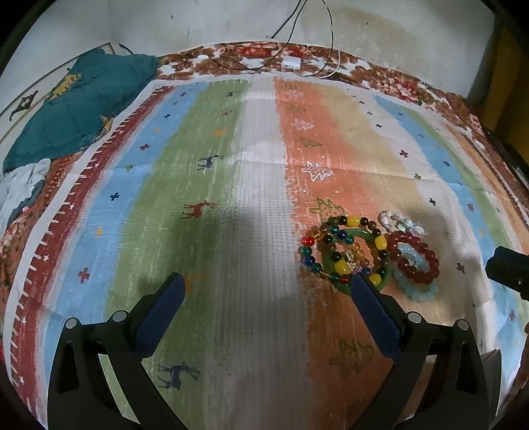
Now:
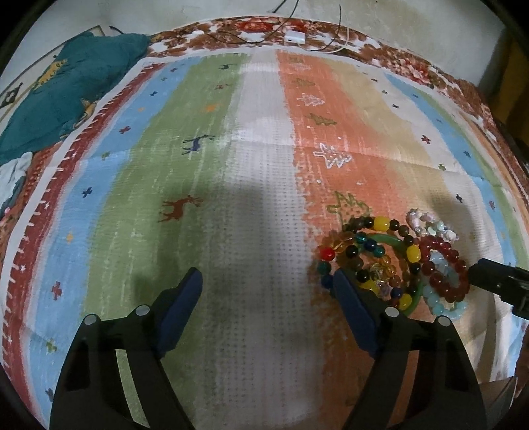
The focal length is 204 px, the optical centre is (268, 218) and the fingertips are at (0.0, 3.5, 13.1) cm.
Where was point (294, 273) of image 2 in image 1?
[284, 255]
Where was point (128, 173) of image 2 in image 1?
[152, 182]
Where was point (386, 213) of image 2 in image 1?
[359, 213]
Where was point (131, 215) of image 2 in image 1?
[158, 214]
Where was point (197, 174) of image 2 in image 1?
[211, 185]
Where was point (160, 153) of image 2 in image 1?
[179, 168]
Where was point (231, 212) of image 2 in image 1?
[237, 212]
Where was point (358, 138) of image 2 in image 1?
[339, 156]
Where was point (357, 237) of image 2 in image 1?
[331, 229]
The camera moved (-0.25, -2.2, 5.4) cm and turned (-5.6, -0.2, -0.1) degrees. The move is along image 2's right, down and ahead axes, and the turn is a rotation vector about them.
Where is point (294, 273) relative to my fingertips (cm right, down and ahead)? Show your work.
Match in image 1: (284, 255)
Lens distortion: small
Corrected for the turn = (284, 255) rotated by (5.6, 0.2, 0.1) degrees = (284, 235)
Parallax in y = 235 − 273 = -38 px
Pixels from centre = 235 − 218 = 17 px
Depth = (focal length × move down − pixels from centre × move ahead) / parallax = (204 × (-2.2) − 17 × 5.4) / (-38) = (-448.8 − 91.8) / (-38) = -540.6 / (-38) = 14.2 cm
Right of the camera ≈ 1.9 cm
Down from the camera ≈ 4.0 cm
From the fingertips = (right, down, depth) − fingertips = (1.9, 4.0, 14.2) − (0.0, 3.5, 13.1) = (1.9, 0.5, 1.1) cm
Would closing now pinch that exact spot? maybe
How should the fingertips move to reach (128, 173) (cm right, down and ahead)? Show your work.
Match in image 1: (152, 182)
Lens distortion: too large to triangulate
Estimated depth ≈ 17.5 cm
Right of the camera ≈ -14.9 cm
Down from the camera ≈ -4.8 cm
From the fingertips = (right, down, depth) − fingertips = (-14.9, -4.8, 17.5) − (0.0, 3.5, 13.1) = (-14.9, -8.3, 4.4) cm
Would closing now pinch that exact spot? no
